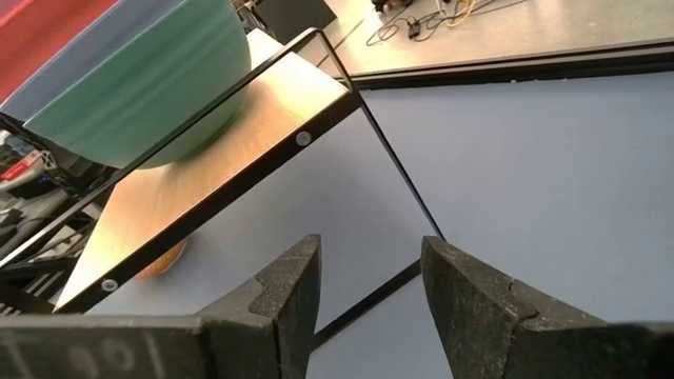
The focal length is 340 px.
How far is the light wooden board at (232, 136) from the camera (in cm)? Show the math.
Real size ≈ 20.7 cm
Edge pixels: (85, 247), (321, 71)
Apparent size = √((321 - 85)² + (247 - 71)²) = 294 px
Distance = focal length · real size / apparent size = 340 · 20.7 / 294 = 23.9 cm
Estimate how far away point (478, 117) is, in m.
0.363
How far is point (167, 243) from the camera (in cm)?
18.9
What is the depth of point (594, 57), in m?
0.319
